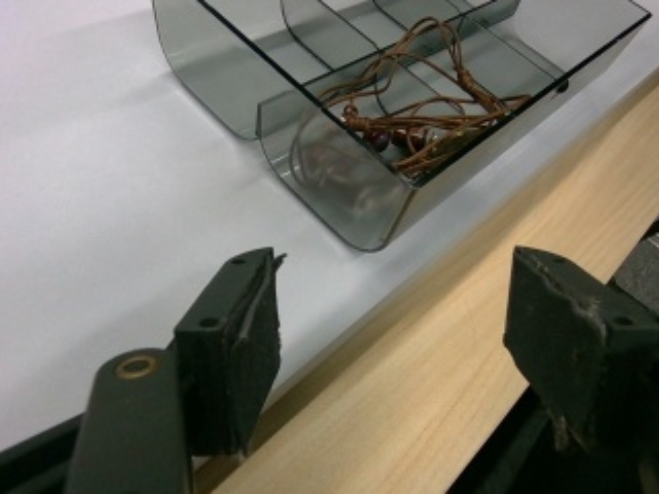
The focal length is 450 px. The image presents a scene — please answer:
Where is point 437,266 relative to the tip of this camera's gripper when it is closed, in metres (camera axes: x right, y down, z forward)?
(0.027, 0.001, 0.068)

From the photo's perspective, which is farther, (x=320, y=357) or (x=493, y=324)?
(x=493, y=324)

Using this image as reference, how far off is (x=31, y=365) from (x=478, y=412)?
0.447 ft

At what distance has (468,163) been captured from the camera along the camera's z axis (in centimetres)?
13.7

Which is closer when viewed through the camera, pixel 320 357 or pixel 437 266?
pixel 320 357

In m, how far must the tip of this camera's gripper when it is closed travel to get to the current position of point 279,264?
0.047

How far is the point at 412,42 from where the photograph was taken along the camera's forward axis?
184 millimetres

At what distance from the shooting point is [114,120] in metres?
0.167

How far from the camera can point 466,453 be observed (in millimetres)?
145

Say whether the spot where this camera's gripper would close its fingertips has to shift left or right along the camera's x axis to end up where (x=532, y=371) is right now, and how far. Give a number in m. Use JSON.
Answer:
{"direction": "right", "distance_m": 0.024}

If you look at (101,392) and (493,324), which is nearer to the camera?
(101,392)

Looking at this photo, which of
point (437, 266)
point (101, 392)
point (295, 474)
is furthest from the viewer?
point (437, 266)

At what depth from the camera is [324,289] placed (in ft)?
0.479

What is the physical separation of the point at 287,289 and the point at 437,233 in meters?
0.061

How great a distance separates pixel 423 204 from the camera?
133mm

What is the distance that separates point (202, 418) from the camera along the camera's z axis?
0.233ft

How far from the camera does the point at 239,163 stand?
0.549 ft

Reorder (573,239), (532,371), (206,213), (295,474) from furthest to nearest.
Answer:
1. (573,239)
2. (206,213)
3. (295,474)
4. (532,371)

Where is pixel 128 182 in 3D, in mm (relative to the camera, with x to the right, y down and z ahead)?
(-67, -22, 154)

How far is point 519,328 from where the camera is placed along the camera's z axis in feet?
0.298

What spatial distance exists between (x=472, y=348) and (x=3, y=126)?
182 millimetres

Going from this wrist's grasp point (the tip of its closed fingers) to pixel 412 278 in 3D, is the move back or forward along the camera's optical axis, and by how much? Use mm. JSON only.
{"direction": "forward", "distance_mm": 47}

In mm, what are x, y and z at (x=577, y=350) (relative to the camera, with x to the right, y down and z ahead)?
(42, 18, 72)

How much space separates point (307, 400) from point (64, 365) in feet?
0.228

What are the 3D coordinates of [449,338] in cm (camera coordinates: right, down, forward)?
(4.6, 3.5, 16.6)

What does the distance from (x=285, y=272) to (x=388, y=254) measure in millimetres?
37

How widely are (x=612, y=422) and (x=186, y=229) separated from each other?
127mm
